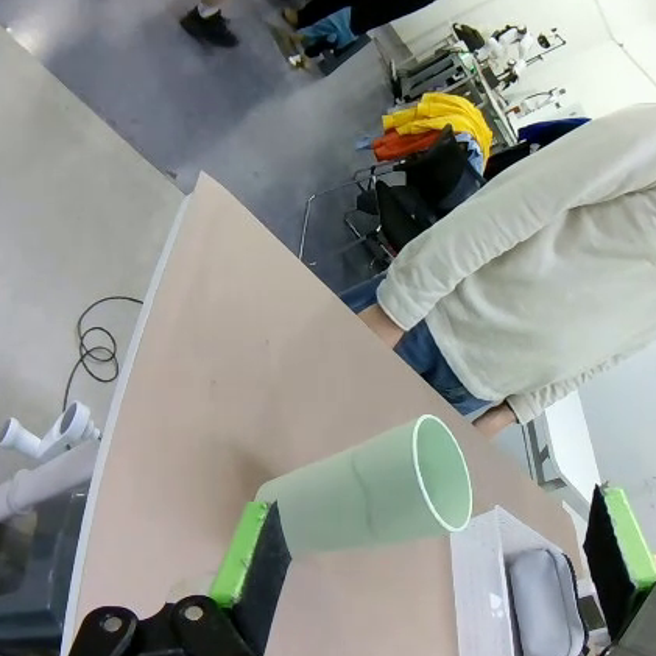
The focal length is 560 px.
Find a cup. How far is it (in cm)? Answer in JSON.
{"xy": [370, 493], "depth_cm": 38.1}
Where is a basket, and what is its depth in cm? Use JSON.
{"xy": [494, 592], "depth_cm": 64.8}
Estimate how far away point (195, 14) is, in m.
2.281
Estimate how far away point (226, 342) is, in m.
0.486
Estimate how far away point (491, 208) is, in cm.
75.7
